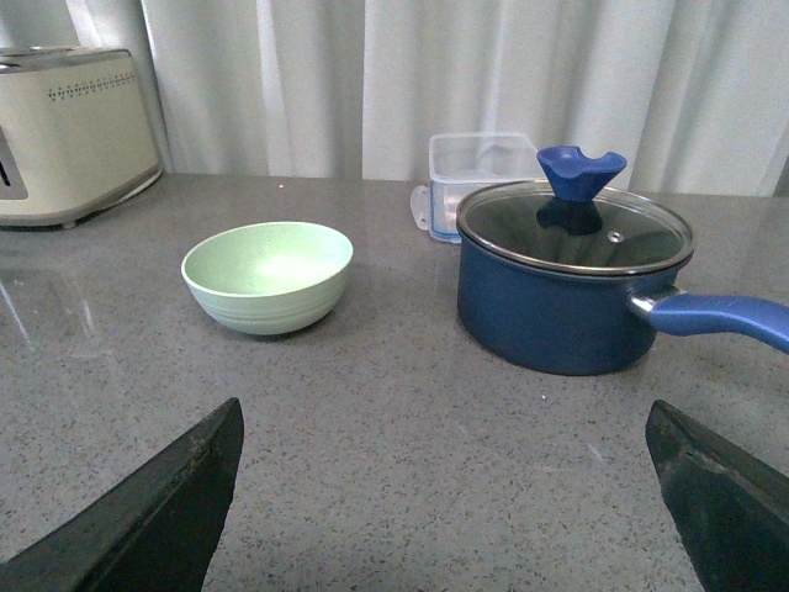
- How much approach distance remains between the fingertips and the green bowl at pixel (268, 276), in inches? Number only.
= 12.5
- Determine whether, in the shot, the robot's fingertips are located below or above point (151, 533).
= above
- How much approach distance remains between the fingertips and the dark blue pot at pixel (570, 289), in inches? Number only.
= 7.6
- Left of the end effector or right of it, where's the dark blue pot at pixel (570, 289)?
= right
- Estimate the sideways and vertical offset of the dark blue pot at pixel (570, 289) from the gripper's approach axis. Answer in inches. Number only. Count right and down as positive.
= [3.9, 3.0]
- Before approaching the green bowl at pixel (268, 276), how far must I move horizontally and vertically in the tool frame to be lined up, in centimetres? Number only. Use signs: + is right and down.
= [-12.3, 13.2]
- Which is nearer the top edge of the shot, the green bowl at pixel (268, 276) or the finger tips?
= the green bowl at pixel (268, 276)
